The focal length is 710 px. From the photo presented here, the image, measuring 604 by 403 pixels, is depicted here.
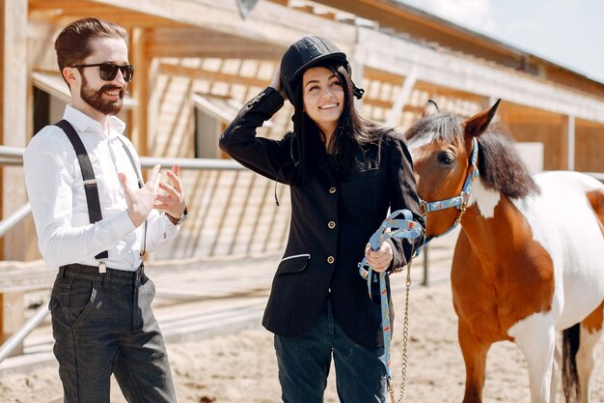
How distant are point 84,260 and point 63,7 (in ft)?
17.8

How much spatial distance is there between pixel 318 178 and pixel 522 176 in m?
1.47

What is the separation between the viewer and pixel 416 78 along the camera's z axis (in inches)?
319

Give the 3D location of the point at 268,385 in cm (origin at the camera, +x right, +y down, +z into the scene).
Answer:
(-20, 111, 429)

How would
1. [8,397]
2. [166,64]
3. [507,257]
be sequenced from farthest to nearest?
[166,64]
[8,397]
[507,257]

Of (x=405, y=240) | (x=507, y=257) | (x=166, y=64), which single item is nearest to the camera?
(x=405, y=240)

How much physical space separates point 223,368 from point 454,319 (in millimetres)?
2500

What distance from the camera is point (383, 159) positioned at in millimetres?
1961

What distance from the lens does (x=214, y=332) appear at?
17.3 ft

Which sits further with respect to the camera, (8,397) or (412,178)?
(8,397)

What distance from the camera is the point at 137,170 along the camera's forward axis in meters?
2.12

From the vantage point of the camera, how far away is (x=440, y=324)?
607 centimetres

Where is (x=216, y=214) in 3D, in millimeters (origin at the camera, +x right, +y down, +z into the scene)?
(-1175, 173, 9711)

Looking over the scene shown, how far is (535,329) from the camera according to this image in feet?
9.75

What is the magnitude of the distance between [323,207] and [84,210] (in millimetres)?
650

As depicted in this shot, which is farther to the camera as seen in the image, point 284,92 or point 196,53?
point 196,53

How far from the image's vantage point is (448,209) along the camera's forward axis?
264 centimetres

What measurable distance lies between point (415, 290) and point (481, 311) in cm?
436

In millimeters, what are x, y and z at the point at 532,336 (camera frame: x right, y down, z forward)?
(970, 569, 2975)

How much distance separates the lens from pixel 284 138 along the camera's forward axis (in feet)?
7.06

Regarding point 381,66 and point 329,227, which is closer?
point 329,227

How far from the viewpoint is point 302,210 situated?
6.68 ft

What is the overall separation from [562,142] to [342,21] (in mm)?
7994
